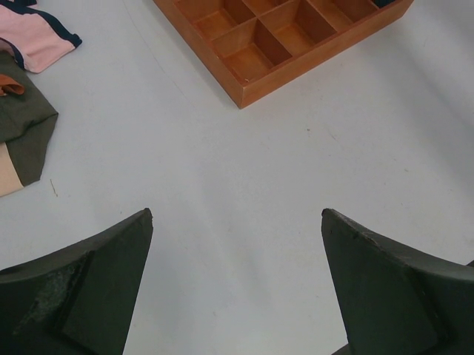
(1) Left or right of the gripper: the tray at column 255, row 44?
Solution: right
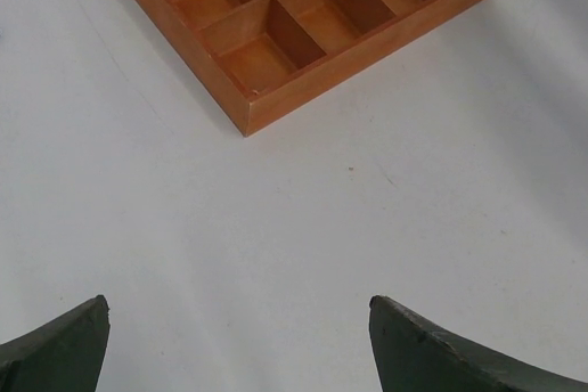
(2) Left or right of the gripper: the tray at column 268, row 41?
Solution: right
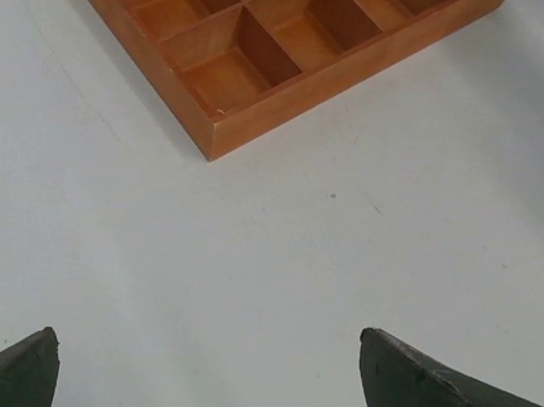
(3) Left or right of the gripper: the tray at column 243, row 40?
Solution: right
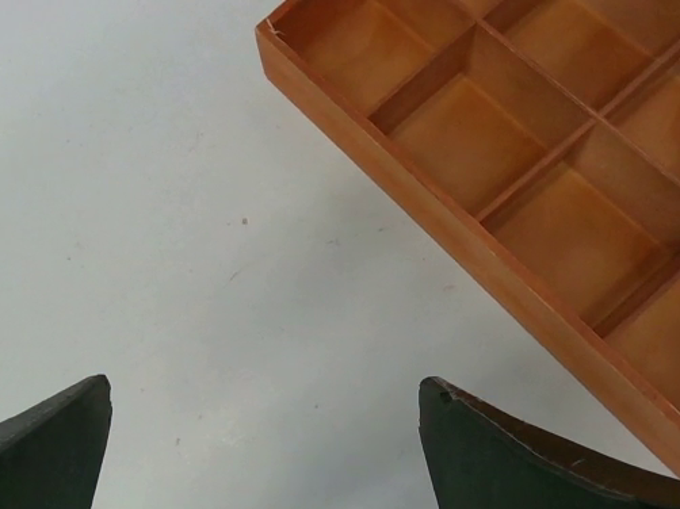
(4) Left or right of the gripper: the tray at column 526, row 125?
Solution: right
